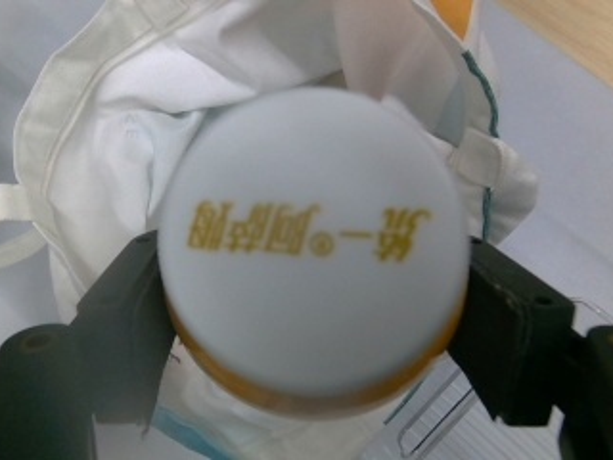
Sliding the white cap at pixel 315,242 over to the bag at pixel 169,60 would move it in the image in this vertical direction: up.
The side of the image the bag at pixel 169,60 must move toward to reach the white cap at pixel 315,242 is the right.
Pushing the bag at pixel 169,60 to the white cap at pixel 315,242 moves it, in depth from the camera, closer
